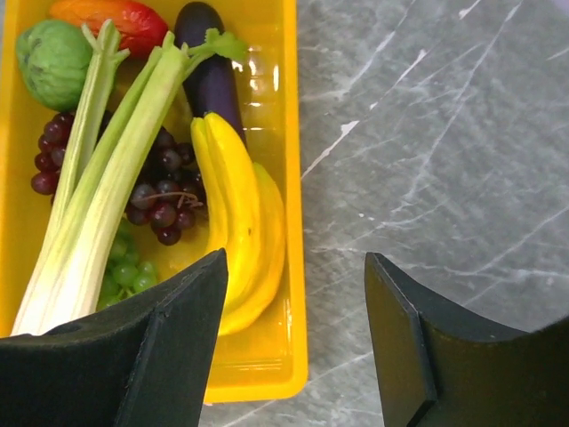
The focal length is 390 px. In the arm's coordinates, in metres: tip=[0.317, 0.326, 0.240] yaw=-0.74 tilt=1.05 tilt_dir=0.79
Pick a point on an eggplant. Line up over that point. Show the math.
Eggplant: at (211, 82)
Going straight down, the gripper lands at: (291, 270)
Error right in the image ≈ -0.074 m
Error up in the image ≈ 0.167 m
Image right, in the arm's axes = (cos(yaw), sin(yaw)) = (cos(-0.74), sin(-0.74)) = (0.738, -0.674)
Image up, in the arm's axes = (-sin(yaw), cos(yaw)) = (0.674, 0.738)
Move = error right * image right + error up * image up = -0.074 * (0.738, -0.674) + 0.167 * (0.674, 0.738) = (0.058, 0.173) m
New position = tip + move = (0.317, 0.326) + (0.058, 0.173) = (0.375, 0.499) m
Distance to move = sqrt(0.058^2 + 0.173^2) = 0.182 m
Lined up already (within 0.02 m)? 0.182 >= 0.02, so no
